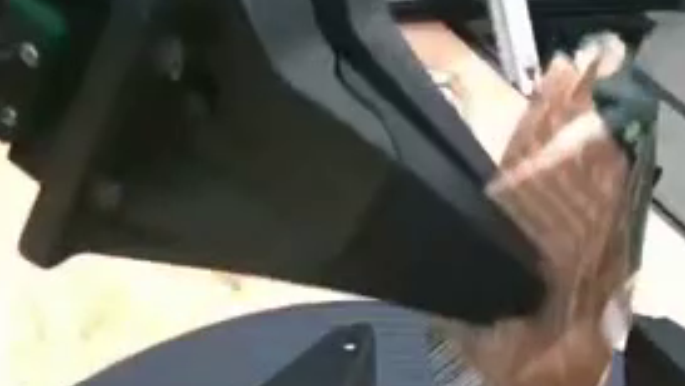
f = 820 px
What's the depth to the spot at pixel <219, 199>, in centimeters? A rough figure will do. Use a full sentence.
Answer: In camera coordinates, the spot at pixel <219, 199> has a depth of 12 centimeters.
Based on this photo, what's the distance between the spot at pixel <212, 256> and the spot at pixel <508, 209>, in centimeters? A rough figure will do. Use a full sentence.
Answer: The spot at pixel <508, 209> lies at a distance from the spot at pixel <212, 256> of about 5 centimeters.
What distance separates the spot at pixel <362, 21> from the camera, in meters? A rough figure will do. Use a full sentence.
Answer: The z-distance from the camera to the spot at pixel <362, 21> is 0.13 meters.
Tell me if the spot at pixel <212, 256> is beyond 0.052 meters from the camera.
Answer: Yes
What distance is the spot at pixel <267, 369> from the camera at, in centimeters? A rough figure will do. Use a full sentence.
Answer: Measured from the camera, the spot at pixel <267, 369> is 32 centimeters away.
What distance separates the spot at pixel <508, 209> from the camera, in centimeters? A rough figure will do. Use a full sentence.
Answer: The range from the camera to the spot at pixel <508, 209> is 12 centimeters.
